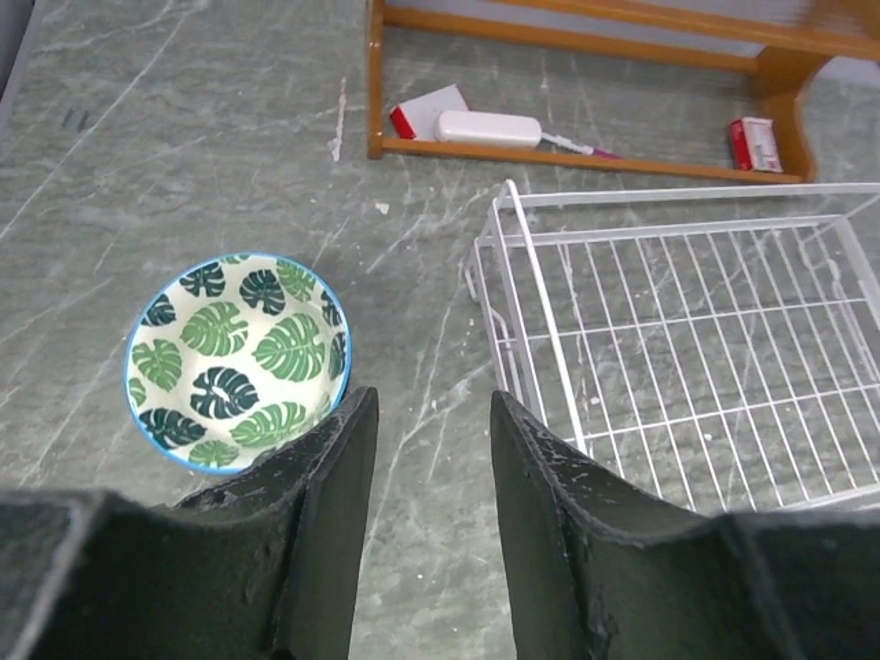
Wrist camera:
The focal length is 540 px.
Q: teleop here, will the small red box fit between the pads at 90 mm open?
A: yes
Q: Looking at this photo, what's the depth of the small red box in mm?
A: 599
